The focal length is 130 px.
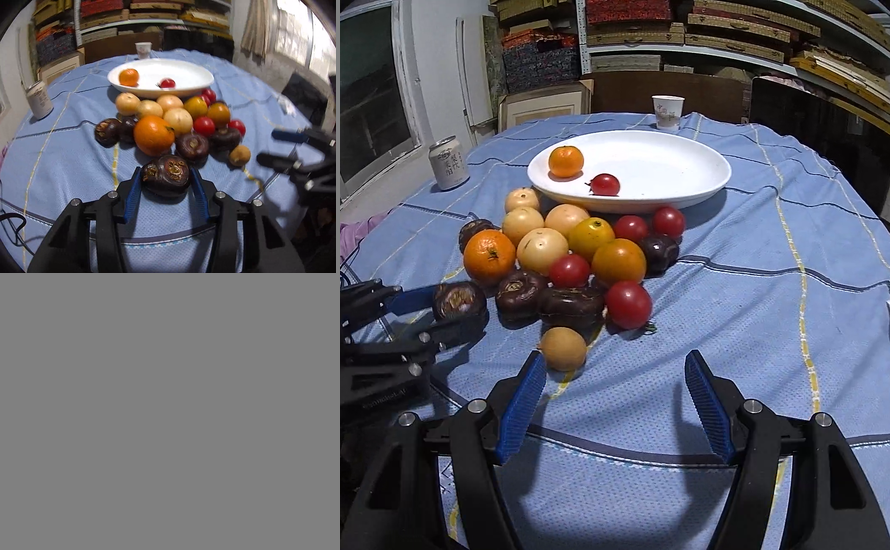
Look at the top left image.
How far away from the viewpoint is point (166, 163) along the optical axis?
0.108m

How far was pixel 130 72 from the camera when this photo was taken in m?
0.242

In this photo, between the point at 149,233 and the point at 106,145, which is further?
the point at 106,145

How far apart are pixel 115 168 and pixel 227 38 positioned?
6.208 ft

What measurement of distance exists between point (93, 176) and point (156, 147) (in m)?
0.082

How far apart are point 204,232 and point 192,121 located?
0.132 metres

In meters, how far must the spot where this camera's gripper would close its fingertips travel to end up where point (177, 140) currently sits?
0.040

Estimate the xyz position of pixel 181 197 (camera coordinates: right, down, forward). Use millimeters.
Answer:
(14, 57, 116)

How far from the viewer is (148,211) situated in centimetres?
10.5

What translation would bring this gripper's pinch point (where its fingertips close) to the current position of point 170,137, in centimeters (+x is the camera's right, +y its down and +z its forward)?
(0.4, -3.6, 0.5)

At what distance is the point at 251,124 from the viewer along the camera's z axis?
199 millimetres

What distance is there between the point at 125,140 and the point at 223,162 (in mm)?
126

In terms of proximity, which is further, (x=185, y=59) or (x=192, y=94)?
(x=185, y=59)

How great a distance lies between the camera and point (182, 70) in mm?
353

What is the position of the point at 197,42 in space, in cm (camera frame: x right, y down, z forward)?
(36.3, -110.8, 114.9)

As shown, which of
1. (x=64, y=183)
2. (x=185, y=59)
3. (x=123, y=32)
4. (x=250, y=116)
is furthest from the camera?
(x=123, y=32)

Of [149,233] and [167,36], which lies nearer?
[149,233]

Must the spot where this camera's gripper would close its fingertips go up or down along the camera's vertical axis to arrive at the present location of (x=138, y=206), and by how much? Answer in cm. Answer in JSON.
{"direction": "down", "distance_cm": 2.9}

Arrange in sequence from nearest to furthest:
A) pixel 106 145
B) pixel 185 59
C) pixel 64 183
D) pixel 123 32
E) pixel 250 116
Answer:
1. pixel 64 183
2. pixel 106 145
3. pixel 250 116
4. pixel 185 59
5. pixel 123 32

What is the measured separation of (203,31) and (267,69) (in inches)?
34.96

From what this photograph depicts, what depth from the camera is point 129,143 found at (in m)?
0.165

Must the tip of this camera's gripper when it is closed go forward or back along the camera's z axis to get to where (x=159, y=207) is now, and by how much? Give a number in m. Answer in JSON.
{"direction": "back", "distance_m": 0.022}

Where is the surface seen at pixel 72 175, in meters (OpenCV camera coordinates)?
(-0.116, 0.045, 0.124)

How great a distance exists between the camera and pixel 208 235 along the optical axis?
0.278 ft

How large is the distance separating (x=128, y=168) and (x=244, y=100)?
0.969ft

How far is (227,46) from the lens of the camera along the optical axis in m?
1.250

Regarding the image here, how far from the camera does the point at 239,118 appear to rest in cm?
21.4
